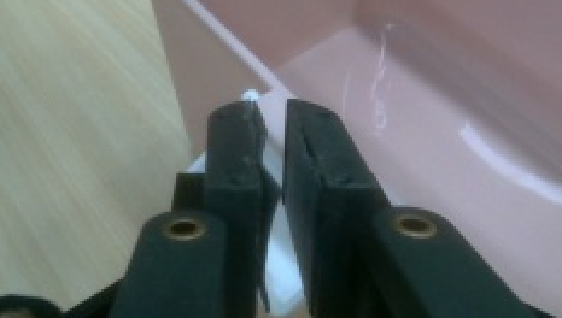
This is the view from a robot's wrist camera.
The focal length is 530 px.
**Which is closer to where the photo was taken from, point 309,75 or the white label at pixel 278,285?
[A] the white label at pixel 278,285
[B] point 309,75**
A

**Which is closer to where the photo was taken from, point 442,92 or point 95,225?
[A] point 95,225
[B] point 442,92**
A

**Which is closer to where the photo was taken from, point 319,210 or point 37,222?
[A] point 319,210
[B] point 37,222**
A

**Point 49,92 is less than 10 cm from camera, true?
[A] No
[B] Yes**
A

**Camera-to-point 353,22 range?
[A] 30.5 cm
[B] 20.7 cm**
A

